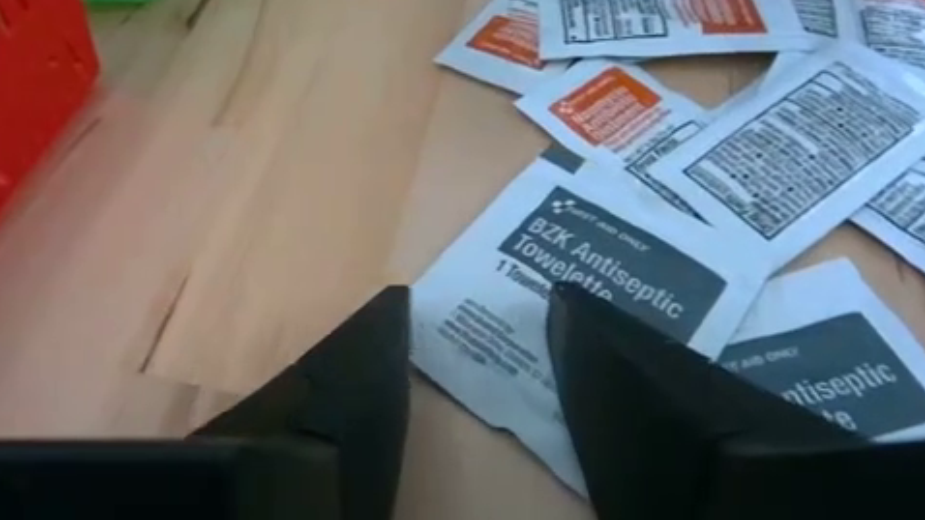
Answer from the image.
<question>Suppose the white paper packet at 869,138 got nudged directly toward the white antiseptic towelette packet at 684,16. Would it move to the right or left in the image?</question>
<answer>Left.</answer>
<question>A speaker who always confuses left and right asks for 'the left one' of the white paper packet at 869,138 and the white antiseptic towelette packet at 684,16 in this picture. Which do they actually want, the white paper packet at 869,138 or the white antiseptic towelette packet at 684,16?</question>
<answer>The white paper packet.</answer>
